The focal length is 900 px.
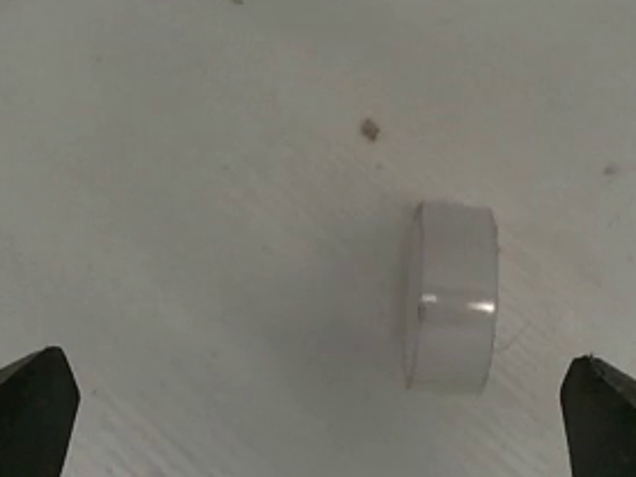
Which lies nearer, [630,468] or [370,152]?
[630,468]

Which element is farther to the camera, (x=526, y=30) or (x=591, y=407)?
(x=526, y=30)

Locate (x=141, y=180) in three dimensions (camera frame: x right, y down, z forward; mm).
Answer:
(-53, -17, 273)

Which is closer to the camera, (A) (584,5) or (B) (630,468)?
(B) (630,468)

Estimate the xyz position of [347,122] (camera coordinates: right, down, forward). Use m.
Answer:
(0.009, -0.035, 0.271)

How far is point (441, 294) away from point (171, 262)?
0.090 meters

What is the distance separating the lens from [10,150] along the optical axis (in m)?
0.274

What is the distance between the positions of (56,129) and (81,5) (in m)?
0.038

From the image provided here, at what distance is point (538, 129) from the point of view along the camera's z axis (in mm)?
269

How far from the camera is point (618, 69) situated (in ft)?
0.882

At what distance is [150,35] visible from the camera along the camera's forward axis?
0.900 feet

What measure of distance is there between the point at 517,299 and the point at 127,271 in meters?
0.117

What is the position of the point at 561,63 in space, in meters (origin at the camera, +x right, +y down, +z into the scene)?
(0.073, -0.053, 0.270)

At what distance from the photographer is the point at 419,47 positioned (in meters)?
0.271

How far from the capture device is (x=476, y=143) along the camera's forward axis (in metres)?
0.270

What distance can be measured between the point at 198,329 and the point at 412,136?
0.282ft

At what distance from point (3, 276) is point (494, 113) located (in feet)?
0.509

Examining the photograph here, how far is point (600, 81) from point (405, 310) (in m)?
0.091

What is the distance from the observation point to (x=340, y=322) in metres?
0.269

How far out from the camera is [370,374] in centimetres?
26.8

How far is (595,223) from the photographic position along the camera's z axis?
0.267 meters
